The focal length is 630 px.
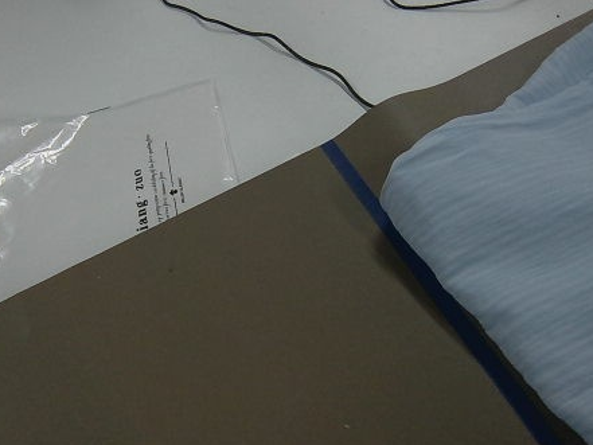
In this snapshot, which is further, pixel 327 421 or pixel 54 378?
pixel 54 378

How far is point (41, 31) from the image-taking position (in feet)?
2.46

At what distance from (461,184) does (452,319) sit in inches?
3.05

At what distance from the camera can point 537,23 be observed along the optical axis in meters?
0.62

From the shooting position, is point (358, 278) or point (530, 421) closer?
point (530, 421)

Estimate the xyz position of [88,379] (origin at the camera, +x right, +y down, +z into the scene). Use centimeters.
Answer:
(-12.4, 9.3, 36.7)

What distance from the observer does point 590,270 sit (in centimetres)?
33.6

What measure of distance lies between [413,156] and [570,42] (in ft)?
0.53

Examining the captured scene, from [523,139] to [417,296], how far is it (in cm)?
12.2

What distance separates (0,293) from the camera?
0.52m

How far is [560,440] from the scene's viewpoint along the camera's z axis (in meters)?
0.31

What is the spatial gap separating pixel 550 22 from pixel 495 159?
32.3cm

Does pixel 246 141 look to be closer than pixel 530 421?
No

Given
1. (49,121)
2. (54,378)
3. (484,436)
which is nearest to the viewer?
(484,436)

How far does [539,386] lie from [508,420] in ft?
0.08

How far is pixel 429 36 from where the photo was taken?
0.64 meters

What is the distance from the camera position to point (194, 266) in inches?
15.73

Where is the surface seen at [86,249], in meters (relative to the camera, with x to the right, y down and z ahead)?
(-0.185, 0.024, 0.549)

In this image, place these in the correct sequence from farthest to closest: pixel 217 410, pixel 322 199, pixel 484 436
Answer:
pixel 322 199 → pixel 217 410 → pixel 484 436

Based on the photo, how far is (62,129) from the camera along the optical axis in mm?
640

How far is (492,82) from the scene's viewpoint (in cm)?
45.2

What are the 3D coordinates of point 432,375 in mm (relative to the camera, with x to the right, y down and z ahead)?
(74, 83, 338)
